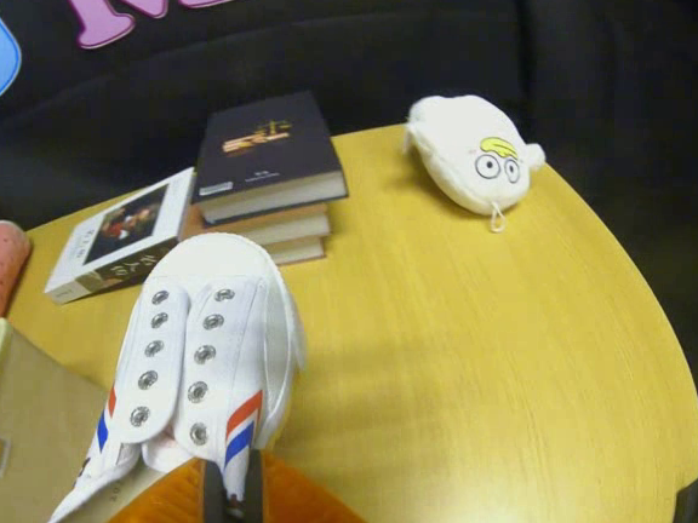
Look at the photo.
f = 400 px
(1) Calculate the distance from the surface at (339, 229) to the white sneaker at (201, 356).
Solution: 37.8 centimetres
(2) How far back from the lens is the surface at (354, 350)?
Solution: 37.7 centimetres
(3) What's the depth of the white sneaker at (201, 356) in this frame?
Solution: 14.5 centimetres
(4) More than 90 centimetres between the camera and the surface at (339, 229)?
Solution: no
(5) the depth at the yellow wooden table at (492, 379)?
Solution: 33.5 centimetres
